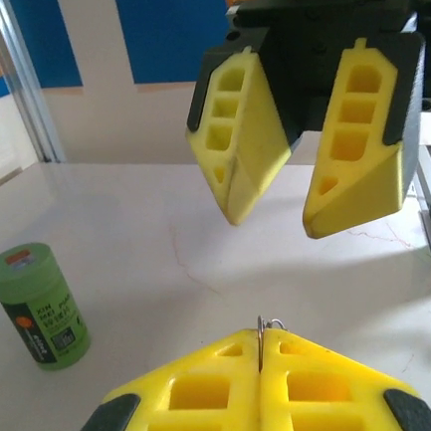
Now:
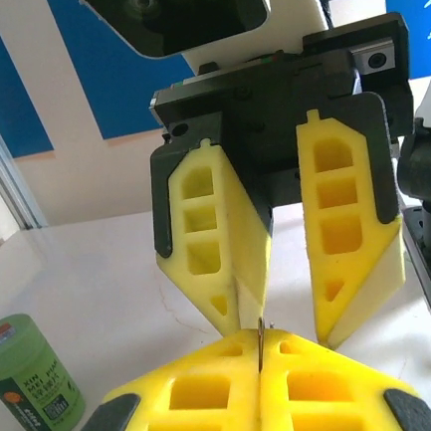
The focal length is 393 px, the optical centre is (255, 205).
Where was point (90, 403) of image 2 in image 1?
[94, 340]
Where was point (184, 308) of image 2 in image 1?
[196, 264]
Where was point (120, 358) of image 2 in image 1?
[128, 303]
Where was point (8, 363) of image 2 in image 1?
[24, 289]
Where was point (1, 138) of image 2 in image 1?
[31, 66]
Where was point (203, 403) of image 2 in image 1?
on the gripper
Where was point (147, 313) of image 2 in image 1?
[159, 263]
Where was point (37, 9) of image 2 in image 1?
out of view
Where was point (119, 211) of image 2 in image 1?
[139, 159]
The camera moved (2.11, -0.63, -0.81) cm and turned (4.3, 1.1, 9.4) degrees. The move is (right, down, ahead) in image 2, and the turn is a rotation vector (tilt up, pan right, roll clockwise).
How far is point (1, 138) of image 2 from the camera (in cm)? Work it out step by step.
Match in image 1: (31, 66)
Lens distortion: small
Corrected for the turn = (31, 66) rotated by (-4.3, -1.1, -9.4) degrees = (8, 135)
Parallax in x = 8 − 1 = 7 px, too small to triangulate
Estimated depth ≈ 78.2 cm
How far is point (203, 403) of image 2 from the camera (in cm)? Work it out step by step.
Match in image 1: it moves with the camera, so can't triangulate
Estimated depth ≈ 7.3 cm
